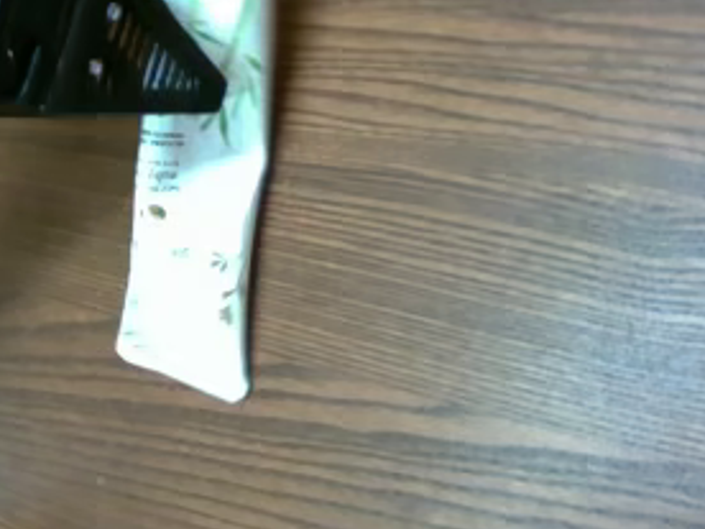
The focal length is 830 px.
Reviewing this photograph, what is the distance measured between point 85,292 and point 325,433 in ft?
0.511

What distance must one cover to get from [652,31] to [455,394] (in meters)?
0.160

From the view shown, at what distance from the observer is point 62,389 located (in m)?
0.422

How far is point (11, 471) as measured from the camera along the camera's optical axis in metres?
0.428

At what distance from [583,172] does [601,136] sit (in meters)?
0.015

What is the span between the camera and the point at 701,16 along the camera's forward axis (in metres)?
0.328

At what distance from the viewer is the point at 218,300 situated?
370mm

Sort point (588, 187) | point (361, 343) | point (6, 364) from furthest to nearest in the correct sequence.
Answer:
1. point (6, 364)
2. point (361, 343)
3. point (588, 187)

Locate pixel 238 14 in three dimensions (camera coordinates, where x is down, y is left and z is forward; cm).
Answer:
(-10.8, 5.0, 35.6)

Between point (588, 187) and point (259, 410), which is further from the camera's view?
point (259, 410)

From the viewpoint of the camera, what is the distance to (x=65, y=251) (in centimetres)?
43.6

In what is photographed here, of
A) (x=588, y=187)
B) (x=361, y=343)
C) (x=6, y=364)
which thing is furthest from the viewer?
(x=6, y=364)

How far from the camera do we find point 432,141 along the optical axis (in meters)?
0.362

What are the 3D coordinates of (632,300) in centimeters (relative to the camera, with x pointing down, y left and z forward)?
(1.3, -10.3, 32.2)

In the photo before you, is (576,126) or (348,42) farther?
(348,42)

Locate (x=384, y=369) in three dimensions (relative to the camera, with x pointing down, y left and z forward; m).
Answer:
(0.044, -0.012, 0.355)

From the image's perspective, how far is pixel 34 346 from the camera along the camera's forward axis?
43.4 centimetres

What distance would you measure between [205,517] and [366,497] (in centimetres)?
8.1

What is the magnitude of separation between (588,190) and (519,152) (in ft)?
0.104

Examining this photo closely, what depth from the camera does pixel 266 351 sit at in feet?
1.241

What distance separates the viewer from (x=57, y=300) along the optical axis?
0.432 metres

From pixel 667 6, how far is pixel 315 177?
0.515 ft

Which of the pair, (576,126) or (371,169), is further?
(371,169)
